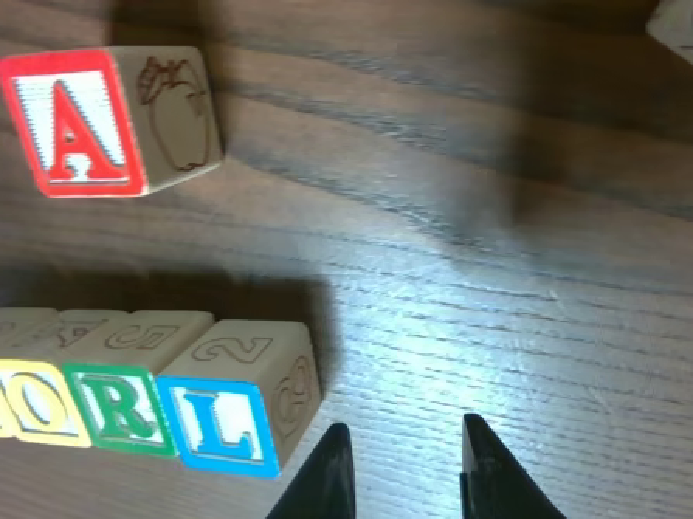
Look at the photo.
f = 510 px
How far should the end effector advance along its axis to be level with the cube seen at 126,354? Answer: Roughly 0.041 m.
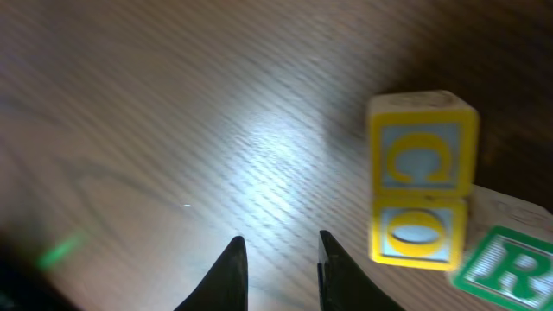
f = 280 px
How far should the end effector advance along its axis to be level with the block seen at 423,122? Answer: Roughly 0.010 m.
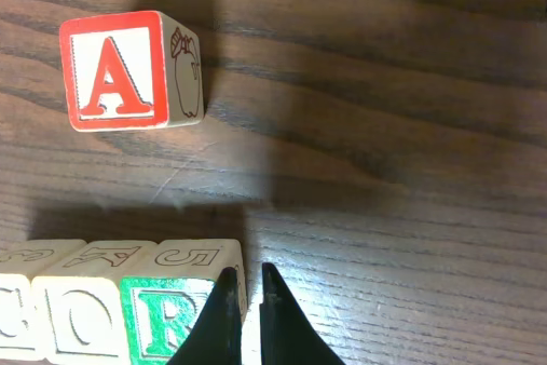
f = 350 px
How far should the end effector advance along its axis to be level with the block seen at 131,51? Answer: Roughly 0.021 m.
